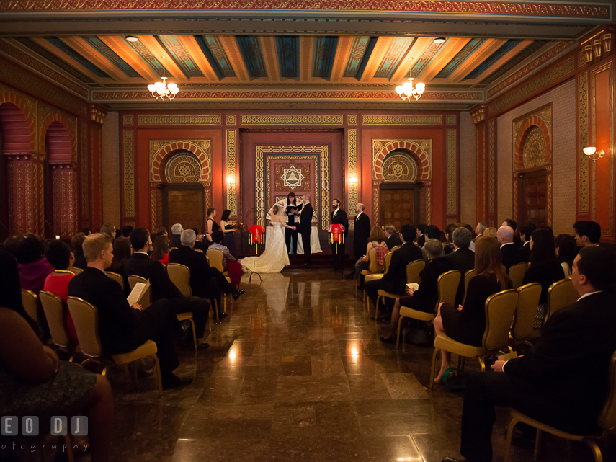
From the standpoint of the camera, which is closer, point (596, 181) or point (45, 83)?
point (596, 181)

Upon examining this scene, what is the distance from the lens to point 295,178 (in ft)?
38.6

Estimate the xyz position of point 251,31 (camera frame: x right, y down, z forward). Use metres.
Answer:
(-0.85, -3.00, 6.61)

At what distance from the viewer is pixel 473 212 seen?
11481 mm

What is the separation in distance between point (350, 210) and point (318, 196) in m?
0.95

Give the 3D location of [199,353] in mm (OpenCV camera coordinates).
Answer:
(-1019, 1150, 4143)

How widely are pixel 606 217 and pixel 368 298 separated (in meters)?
3.93

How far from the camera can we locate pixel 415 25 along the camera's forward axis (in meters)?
6.46

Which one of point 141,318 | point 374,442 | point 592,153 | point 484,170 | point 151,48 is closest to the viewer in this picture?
point 374,442

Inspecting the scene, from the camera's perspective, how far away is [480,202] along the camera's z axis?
1114 centimetres

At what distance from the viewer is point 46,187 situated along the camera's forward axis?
9.94m

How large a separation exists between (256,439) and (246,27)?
5.84 meters

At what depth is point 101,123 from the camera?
11.0m

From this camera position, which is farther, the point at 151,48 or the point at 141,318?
the point at 151,48

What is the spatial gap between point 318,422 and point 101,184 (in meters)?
10.2

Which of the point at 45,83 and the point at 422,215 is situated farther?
the point at 422,215

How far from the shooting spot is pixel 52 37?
25.0ft

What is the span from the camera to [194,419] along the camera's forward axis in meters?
2.76

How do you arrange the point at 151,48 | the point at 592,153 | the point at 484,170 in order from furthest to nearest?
the point at 484,170
the point at 151,48
the point at 592,153

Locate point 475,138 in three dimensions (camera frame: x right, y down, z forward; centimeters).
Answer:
(438, -242, 1136)

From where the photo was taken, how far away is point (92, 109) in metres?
10.5

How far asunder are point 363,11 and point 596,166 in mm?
4315

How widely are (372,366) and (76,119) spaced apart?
9419 millimetres
